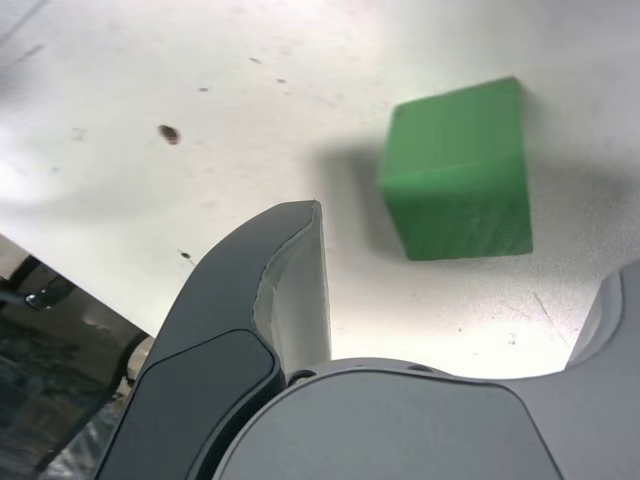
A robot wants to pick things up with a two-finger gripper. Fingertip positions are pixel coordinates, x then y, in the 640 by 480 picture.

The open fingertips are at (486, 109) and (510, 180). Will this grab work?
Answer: No

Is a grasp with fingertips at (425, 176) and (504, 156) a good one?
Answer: No

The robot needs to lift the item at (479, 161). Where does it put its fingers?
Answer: [[373, 171], [566, 137]]

